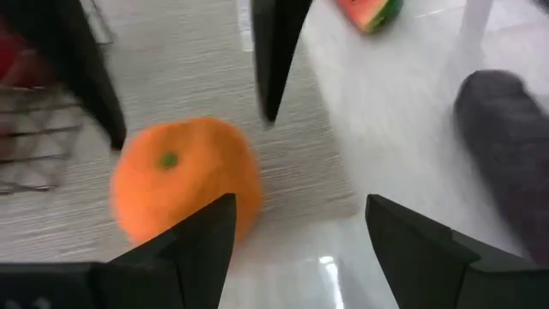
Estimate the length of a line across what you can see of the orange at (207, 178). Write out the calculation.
Physical size: about 7.0 cm
Endpoints: (111, 183), (260, 176)
Apparent size = sqrt((260 - 111)^2 + (183 - 176)^2) = 149 px
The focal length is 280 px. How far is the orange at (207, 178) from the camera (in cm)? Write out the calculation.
Depth = focal length * physical size / apparent size = 280 * 7.0 / 149 = 13.2 cm
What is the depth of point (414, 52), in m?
0.23
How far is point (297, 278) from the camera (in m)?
0.15
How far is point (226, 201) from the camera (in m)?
0.10
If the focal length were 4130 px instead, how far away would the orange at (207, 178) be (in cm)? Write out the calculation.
Depth = focal length * physical size / apparent size = 4130 * 7.0 / 149 = 194.0 cm
